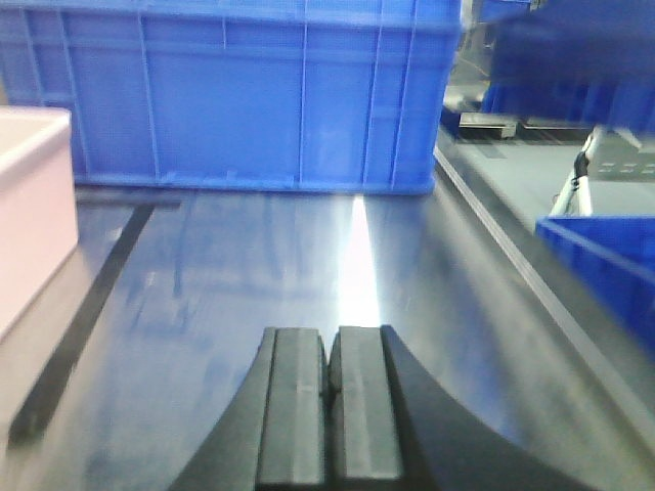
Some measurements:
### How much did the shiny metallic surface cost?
Can't tell from the photo

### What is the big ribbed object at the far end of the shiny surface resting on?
The shiny metallic surface

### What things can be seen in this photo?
A shiny metallic surface, blue plastic containers, a pale pink object at the left edge, and a dark gripper at the bottom.

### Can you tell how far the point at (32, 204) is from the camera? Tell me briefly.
The camera depth at the point at (32, 204) is 31.5 centimeters.

